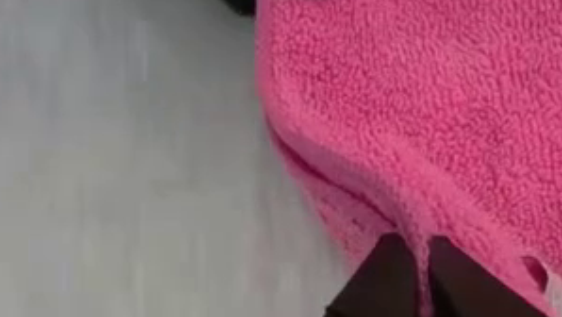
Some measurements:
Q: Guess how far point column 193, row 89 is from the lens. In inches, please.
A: That's 7.6 inches.
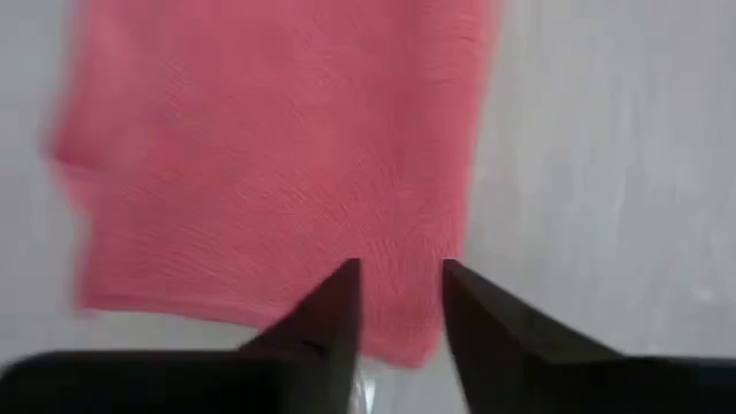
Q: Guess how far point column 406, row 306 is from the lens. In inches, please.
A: That's 6.0 inches.
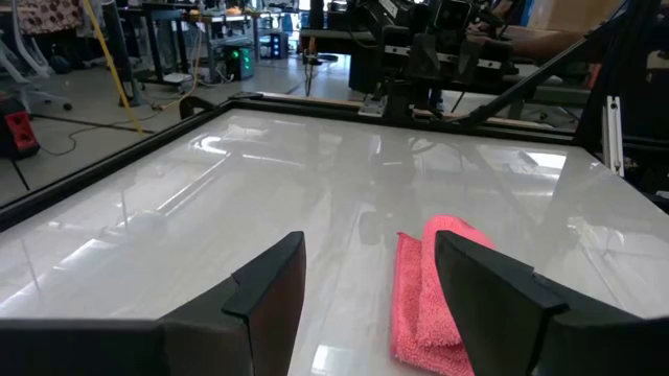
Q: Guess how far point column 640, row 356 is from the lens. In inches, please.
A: That's 1.7 inches.
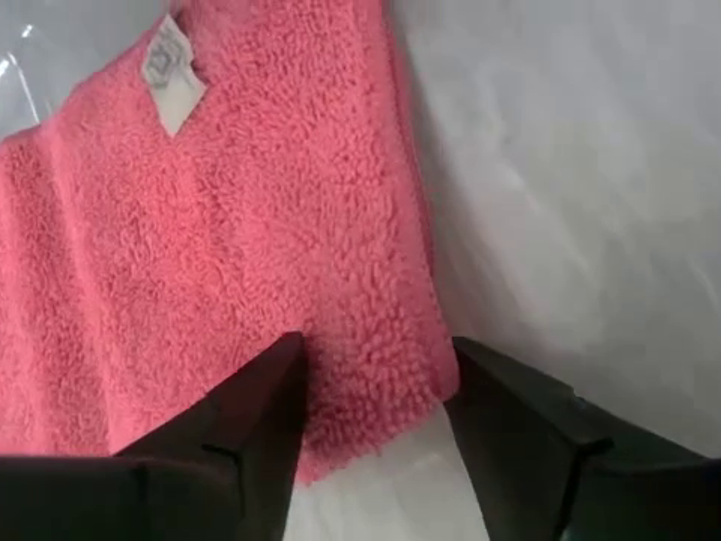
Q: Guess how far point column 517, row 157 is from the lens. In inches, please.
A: That's 3.7 inches.
